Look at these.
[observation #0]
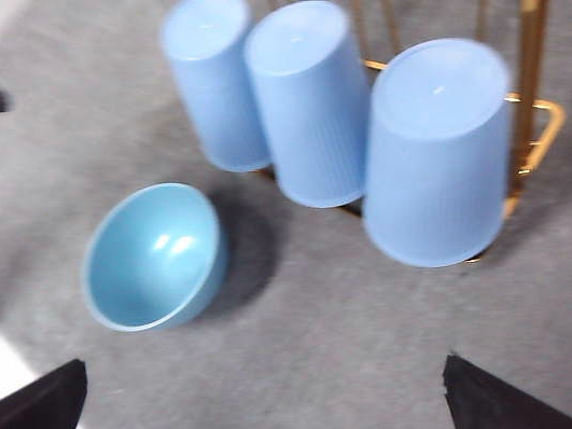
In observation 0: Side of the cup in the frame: right.
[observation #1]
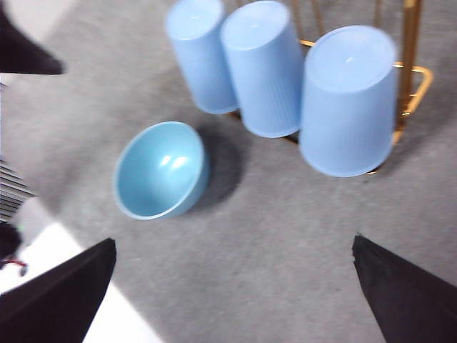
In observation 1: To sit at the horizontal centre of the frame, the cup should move left.
